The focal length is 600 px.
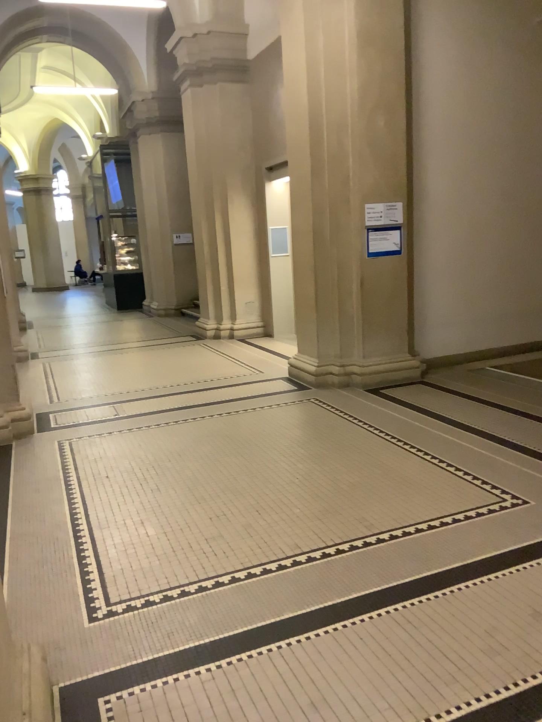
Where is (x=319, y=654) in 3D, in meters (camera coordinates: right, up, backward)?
(0.18, -1.11, -2.20)

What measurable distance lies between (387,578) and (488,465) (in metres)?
1.51

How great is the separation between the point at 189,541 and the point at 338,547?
765 millimetres

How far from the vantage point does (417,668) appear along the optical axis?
2100 millimetres

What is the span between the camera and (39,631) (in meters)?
2.39

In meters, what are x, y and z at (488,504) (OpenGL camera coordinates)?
(1.20, -0.84, -3.30)

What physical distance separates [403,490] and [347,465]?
1.77ft

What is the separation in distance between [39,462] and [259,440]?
1621 mm

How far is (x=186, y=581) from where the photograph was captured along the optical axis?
2715 mm

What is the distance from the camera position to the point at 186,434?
15.9 ft

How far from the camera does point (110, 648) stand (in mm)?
2283

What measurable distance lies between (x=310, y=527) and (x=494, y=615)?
106cm

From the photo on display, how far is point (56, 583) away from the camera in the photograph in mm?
2725

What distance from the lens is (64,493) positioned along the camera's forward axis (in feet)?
12.3

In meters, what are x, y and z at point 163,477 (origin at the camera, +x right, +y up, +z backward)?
(-0.70, -0.82, -3.98)

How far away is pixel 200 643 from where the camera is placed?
90.3 inches

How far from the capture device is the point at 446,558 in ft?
9.17
